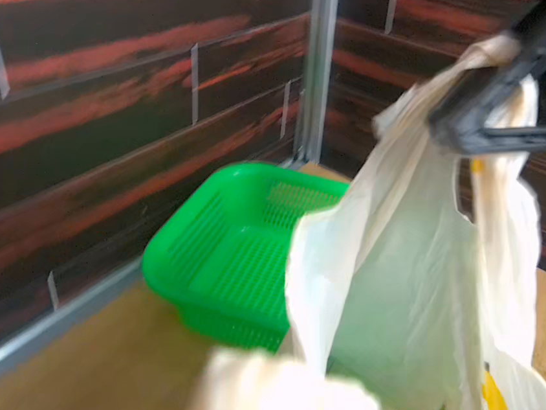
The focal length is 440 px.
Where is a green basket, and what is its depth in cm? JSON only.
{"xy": [215, 257], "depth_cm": 60.0}
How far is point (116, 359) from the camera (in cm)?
48.2
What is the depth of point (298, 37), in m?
0.773
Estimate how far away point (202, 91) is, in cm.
61.5
